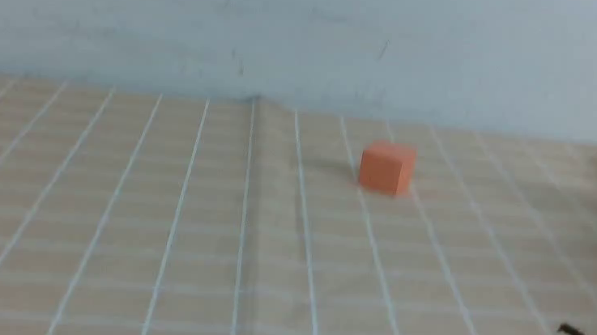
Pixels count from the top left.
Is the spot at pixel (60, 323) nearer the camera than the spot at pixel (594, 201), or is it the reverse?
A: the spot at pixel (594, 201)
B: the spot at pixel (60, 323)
B
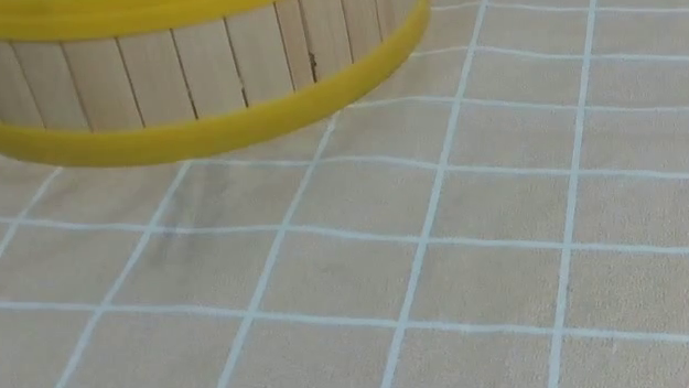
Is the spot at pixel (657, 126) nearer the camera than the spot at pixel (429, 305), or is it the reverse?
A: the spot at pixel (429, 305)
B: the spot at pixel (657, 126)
A
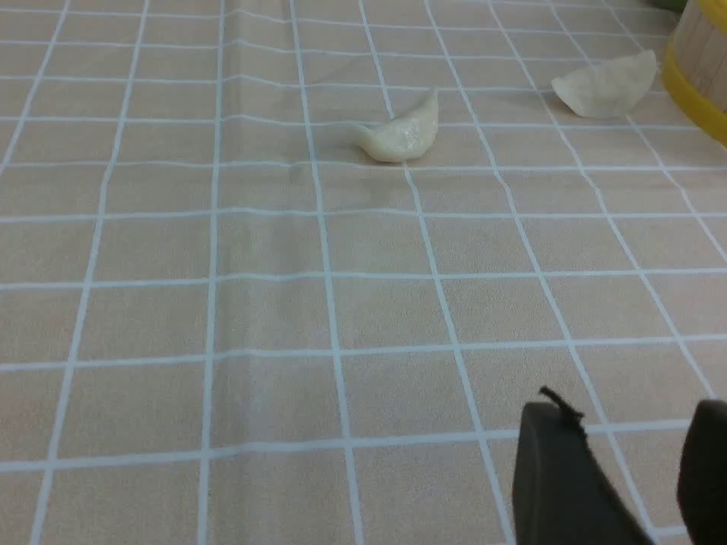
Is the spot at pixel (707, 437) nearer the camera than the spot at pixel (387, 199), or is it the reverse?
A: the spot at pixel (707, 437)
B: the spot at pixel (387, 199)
A
